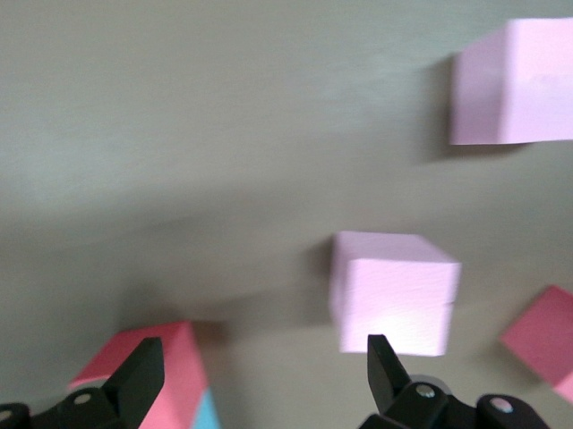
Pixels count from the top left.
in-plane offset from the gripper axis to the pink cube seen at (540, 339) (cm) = right 19.2, then down 3.8
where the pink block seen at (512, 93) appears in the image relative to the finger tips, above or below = above
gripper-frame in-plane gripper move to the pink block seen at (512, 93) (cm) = right 13.0, then up 12.2
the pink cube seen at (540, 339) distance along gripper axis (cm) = 7.6
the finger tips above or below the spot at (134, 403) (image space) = above
